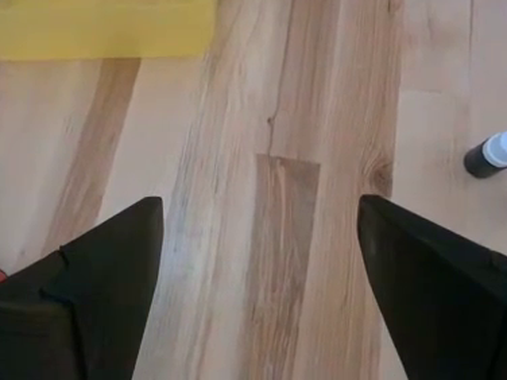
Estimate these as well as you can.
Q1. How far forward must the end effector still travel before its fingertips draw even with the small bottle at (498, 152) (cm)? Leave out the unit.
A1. 11.7

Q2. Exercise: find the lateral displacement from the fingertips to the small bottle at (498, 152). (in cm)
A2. right 13.4

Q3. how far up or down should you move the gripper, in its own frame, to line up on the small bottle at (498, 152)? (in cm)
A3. down 2.8

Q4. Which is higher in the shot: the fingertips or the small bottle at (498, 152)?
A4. the small bottle at (498, 152)

